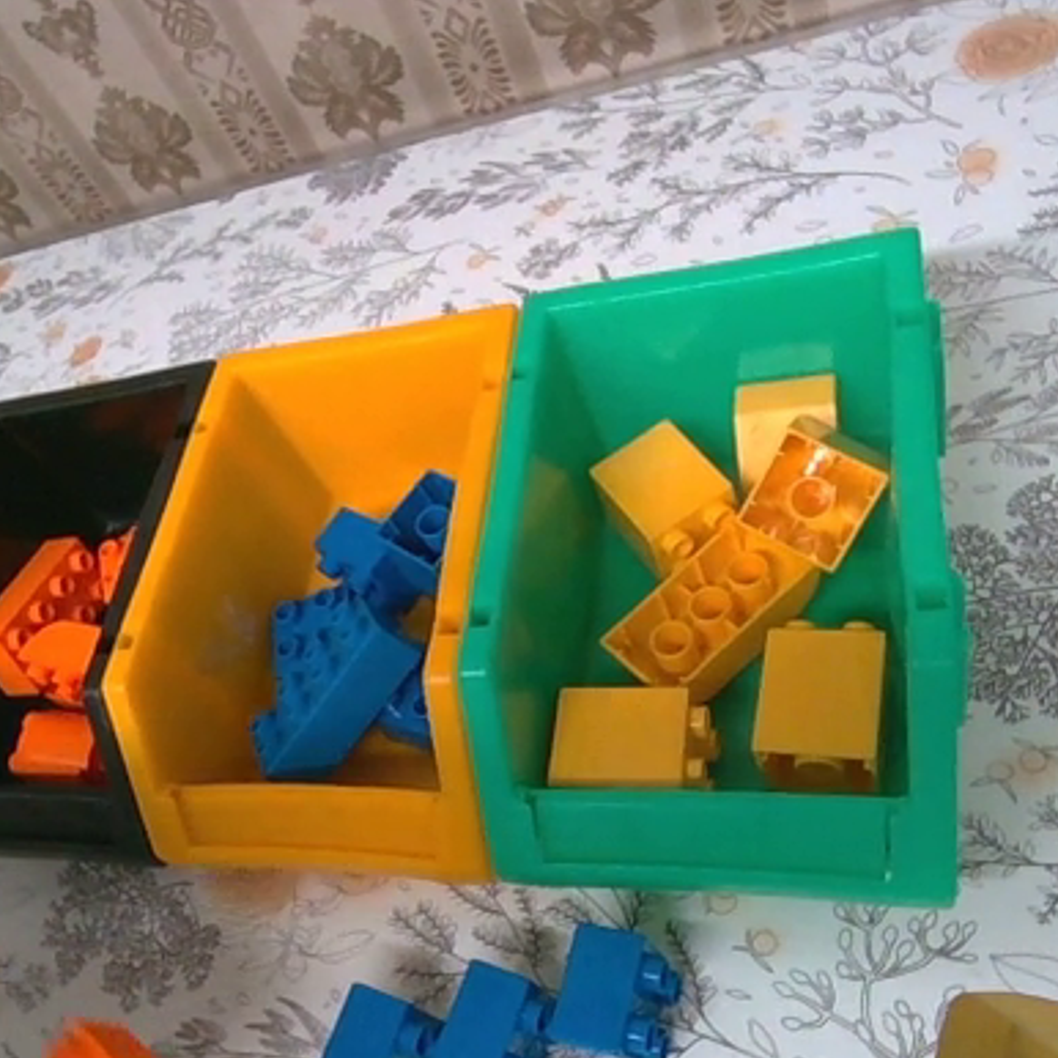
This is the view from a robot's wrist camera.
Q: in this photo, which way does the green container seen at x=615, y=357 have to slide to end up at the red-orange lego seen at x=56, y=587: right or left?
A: Left.
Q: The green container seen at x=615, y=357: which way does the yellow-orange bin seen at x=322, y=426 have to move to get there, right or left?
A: Right.
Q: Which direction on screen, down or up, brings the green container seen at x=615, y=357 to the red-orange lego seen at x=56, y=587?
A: Down.
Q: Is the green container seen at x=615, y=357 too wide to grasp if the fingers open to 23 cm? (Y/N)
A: N.
